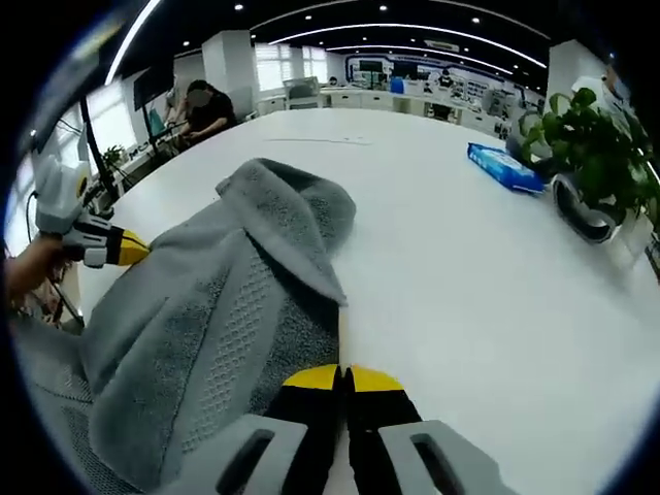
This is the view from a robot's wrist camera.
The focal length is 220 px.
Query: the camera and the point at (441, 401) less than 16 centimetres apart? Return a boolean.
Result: true
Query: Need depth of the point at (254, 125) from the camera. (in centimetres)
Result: In this image, the depth of the point at (254, 125) is roughly 74.5 centimetres.
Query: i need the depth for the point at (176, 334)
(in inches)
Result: In this image, the depth of the point at (176, 334) is roughly 4.2 inches.
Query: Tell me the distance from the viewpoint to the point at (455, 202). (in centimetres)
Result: Seen from the camera, the point at (455, 202) lies at a depth of 25.0 centimetres.
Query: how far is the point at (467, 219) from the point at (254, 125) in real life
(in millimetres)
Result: Straight-line distance, the point at (254, 125) to the point at (467, 219): 906 millimetres.
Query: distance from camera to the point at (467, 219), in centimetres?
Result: Looking through the camera, the point at (467, 219) is about 22.5 centimetres away.
